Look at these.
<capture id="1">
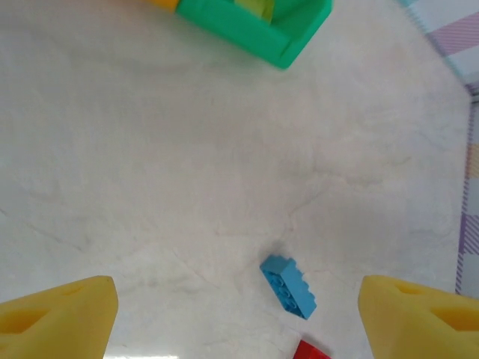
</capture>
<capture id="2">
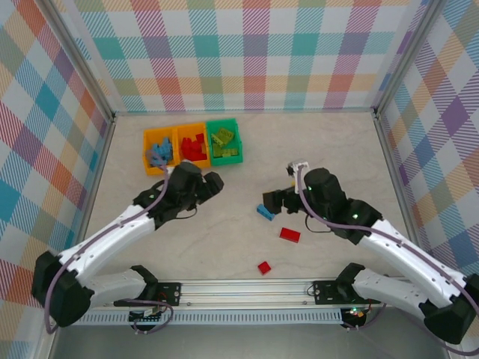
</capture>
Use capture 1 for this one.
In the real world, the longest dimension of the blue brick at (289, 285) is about 70 mm.
